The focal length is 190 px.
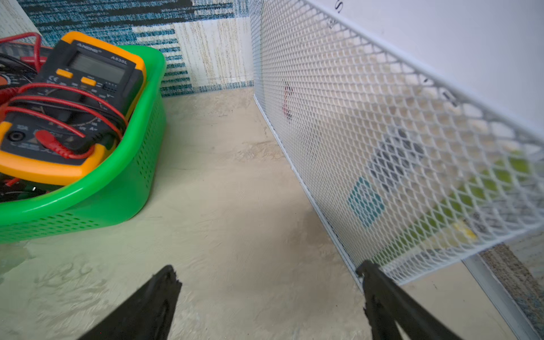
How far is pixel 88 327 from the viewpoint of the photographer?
16.9 cm

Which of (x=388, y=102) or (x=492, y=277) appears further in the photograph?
(x=492, y=277)

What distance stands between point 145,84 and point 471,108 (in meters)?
0.275

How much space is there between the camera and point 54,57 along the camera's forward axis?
0.173 m

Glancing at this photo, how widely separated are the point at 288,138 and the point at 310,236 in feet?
0.391

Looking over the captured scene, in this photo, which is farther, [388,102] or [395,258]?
[395,258]

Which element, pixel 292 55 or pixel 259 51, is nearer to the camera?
pixel 292 55

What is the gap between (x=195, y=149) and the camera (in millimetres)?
298

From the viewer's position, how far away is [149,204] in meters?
0.242

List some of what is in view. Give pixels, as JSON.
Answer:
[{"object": "white mesh bin", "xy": [352, 117]}]

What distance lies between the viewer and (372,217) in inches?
5.21

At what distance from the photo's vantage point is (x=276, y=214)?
0.231 meters

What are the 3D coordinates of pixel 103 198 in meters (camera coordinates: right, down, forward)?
(-0.152, 0.026, 0.175)

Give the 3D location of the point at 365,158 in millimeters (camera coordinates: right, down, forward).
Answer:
(62, -6, 122)

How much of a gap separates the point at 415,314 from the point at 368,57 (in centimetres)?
10.8

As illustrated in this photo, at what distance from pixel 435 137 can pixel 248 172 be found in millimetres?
215

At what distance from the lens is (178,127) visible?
329mm

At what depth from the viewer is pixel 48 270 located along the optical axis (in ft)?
0.650
